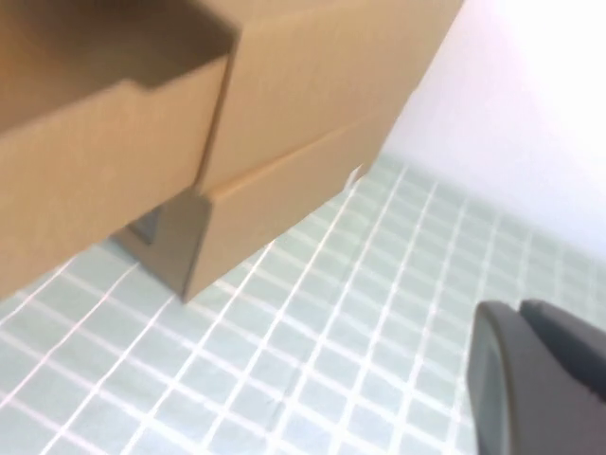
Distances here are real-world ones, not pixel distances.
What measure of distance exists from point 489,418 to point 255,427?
38.4 cm

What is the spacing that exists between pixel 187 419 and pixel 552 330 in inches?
15.58

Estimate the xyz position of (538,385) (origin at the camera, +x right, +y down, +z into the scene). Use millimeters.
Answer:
(34, 21, 81)

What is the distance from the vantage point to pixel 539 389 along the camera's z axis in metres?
0.080

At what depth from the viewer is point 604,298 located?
700mm

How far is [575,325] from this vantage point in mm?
101

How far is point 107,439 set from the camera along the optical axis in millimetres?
424

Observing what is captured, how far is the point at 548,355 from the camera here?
3.52 inches

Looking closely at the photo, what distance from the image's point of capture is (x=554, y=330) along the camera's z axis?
0.325 feet

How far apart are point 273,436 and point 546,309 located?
1.275ft

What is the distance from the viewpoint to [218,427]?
0.453 m

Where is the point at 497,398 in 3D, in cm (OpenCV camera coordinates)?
(3.4, 2.8, 9.7)

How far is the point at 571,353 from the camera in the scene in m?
0.092
